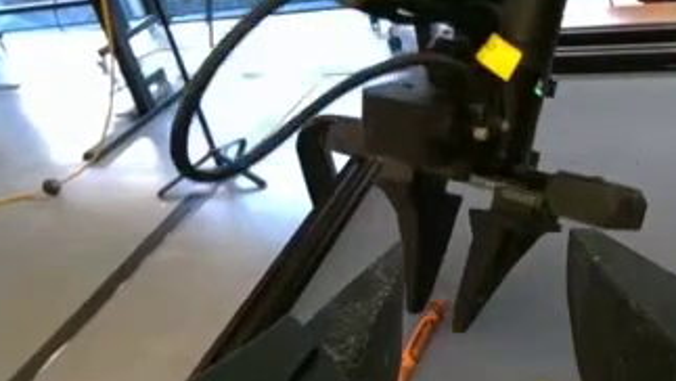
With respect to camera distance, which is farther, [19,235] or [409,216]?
[19,235]

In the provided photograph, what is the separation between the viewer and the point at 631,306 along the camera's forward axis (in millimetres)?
76

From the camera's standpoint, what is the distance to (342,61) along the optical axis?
3150 millimetres

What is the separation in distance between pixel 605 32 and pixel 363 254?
347mm

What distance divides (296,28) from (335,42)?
368mm

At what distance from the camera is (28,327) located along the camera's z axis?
6.412 feet

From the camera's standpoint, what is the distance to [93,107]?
3271 millimetres

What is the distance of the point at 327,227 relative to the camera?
1.570 feet

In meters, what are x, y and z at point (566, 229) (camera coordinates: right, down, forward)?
(0.147, 0.025, 0.425)

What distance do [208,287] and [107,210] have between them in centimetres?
68.2

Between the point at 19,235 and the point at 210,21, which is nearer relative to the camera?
the point at 19,235

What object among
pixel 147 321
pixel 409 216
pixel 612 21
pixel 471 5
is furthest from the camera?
pixel 147 321

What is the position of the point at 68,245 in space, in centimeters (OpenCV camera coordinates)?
(-85.7, 17.3, 228.1)

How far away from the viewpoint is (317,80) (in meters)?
3.017

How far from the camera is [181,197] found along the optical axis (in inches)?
93.32

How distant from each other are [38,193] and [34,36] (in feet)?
5.627

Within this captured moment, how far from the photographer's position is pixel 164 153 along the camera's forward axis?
2709 millimetres

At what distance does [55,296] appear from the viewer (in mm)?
2054

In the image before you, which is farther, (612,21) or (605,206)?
(612,21)

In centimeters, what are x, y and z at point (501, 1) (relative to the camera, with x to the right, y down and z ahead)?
(8.3, -9.6, 33.2)

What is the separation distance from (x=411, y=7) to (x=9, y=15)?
4.168 m

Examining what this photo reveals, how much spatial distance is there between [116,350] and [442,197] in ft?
5.146

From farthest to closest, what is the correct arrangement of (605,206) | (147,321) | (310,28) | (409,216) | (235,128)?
(310,28), (235,128), (147,321), (409,216), (605,206)
